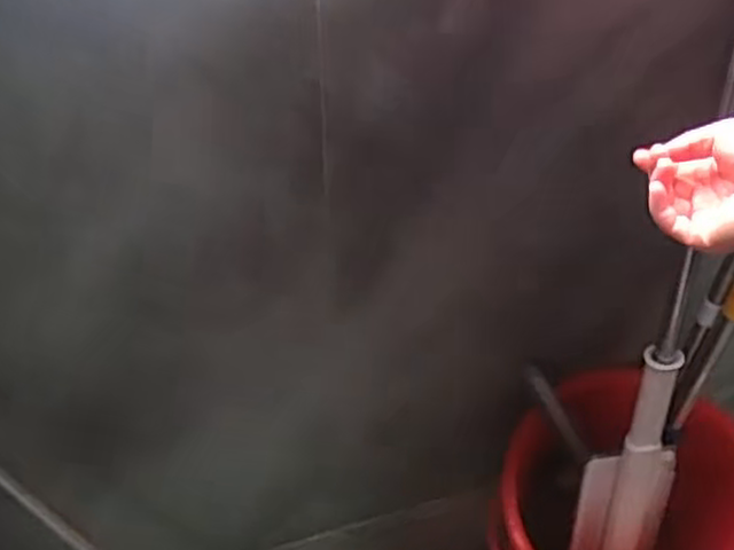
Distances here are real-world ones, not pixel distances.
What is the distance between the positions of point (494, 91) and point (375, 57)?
101 millimetres

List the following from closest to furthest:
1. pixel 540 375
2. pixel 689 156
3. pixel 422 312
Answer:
1. pixel 689 156
2. pixel 422 312
3. pixel 540 375

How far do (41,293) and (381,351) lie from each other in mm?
351

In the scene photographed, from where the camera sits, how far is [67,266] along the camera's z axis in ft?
2.203

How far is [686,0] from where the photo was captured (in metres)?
0.582

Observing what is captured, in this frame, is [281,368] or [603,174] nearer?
[603,174]

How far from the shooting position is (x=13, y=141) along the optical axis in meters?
0.563

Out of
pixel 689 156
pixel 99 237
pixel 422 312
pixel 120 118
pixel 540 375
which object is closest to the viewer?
pixel 689 156

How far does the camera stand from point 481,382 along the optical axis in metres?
1.024

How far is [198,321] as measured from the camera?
2.525ft

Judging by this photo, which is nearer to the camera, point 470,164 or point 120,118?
point 120,118

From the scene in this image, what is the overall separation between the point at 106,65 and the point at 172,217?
0.499ft

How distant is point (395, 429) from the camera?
42.30 inches

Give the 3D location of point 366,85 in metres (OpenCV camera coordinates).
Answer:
(0.001, -0.132, 0.582)

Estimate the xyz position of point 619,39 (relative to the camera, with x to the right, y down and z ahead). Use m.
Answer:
(0.189, -0.176, 0.599)

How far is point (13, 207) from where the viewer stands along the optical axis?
2.004 feet

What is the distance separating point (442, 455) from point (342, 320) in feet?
1.262

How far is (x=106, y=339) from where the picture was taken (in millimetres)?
751

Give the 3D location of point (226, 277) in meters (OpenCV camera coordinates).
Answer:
(-0.112, 0.000, 0.732)

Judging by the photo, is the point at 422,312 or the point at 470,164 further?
the point at 422,312

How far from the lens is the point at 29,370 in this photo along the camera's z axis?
29.65 inches

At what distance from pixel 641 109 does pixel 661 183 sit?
0.220 metres

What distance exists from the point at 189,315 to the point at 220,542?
541mm
